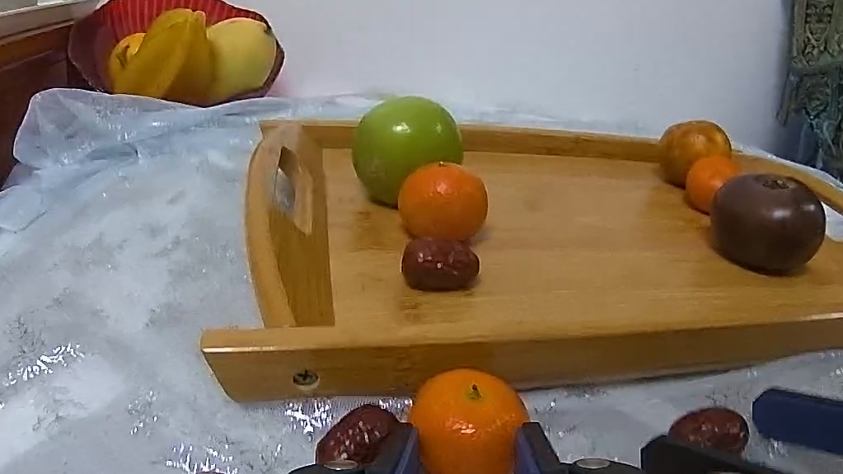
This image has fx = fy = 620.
- In a camera frame with z pointing forward, is the z-offset from the loose mandarin near x=468, y=438 to the green apple positive or negative?
a) positive
b) negative
- a) positive
- If a tracker's offset is estimated x minus true x (rightward positive), and it put the estimate on the red date when the truth was the dark round fruit near x=767, y=222, is the offset positive or negative?
a) negative
b) positive
- a) negative
- Would sliding the red date a little rightward in the image bring it nearer to the dark round fruit near x=767, y=222?
a) no
b) yes
- b) yes
- After applying np.flipud to the image, which would appear lower, the green apple or the dark round fruit near x=767, y=222?
a) the dark round fruit
b) the green apple
- b) the green apple
